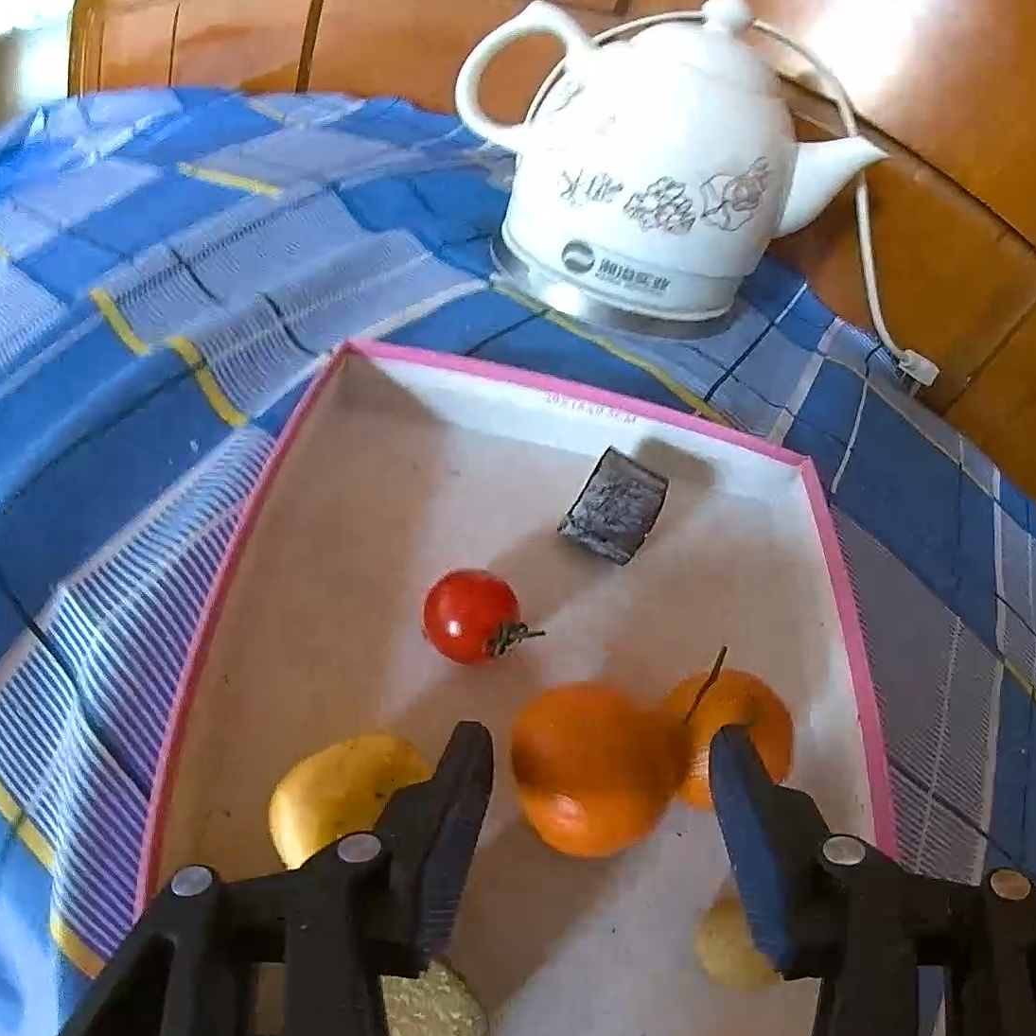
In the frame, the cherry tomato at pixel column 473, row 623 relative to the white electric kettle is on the left.
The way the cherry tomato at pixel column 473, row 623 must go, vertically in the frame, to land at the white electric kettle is up.
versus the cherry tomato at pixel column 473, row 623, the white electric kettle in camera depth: farther
